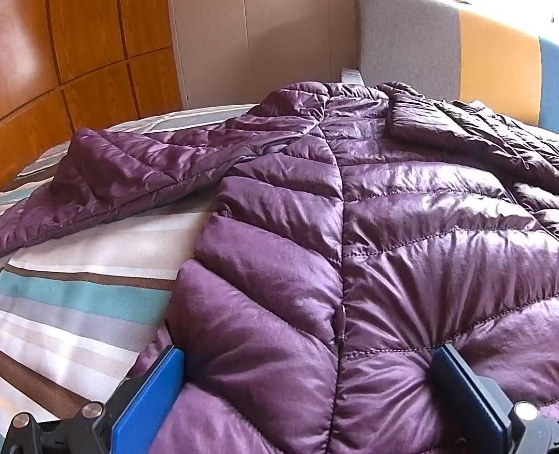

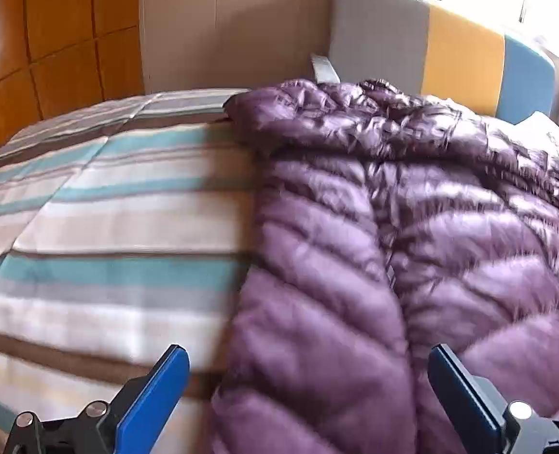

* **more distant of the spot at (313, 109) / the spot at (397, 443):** The spot at (313, 109)
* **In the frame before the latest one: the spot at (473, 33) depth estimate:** 720 mm
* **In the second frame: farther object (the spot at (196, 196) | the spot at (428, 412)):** The spot at (196, 196)
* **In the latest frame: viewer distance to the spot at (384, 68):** 947 mm
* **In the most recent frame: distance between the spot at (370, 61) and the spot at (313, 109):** 863 mm
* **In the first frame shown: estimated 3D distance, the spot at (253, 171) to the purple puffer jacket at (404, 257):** 118 mm
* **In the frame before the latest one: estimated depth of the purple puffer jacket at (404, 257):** 127 mm
